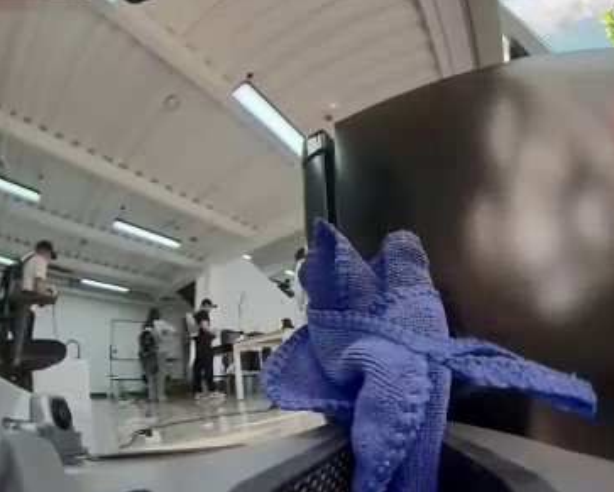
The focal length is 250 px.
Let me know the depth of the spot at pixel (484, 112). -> About 13.3 cm.
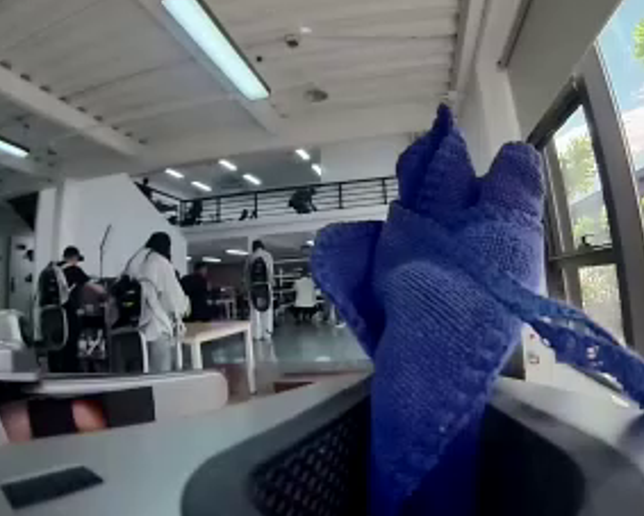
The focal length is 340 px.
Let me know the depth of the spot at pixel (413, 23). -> About 214.7 cm.
